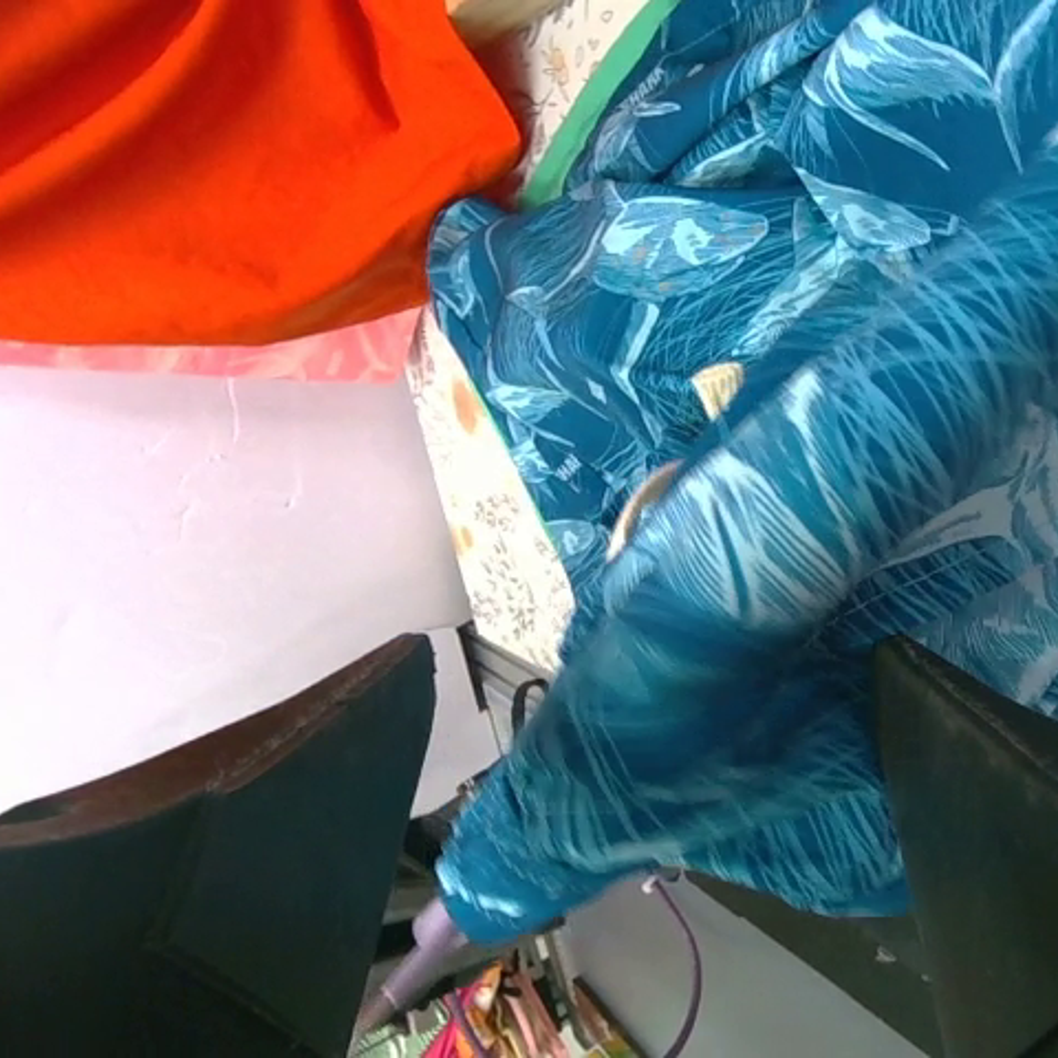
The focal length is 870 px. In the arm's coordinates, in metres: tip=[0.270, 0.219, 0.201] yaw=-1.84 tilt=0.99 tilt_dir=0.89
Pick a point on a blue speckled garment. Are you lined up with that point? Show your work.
Blue speckled garment: pixel (979, 236)
Where the gripper would land if lowered straight down: (651, 649)
Gap right in the image ≈ 0.020 m
Gap up in the image ≈ 0.067 m
Image right, in the arm's axes = (cos(yaw), sin(yaw)) = (cos(-1.84), sin(-1.84)) = (-0.266, -0.964)
Image up, in the arm's axes = (-sin(yaw), cos(yaw)) = (0.964, -0.266)
Move = gap right × image right + gap up × image up = 0.020 × (-0.266, -0.964) + 0.067 × (0.964, -0.266) = (0.059, -0.037) m
Goal = tip + move = (0.270, 0.219) + (0.059, -0.037) = (0.329, 0.182) m
Distance to move = √(0.059² + (-0.037)²) = 0.070 m
Lined up (within 0.02 m)? 0.070 ≥ 0.02, so no
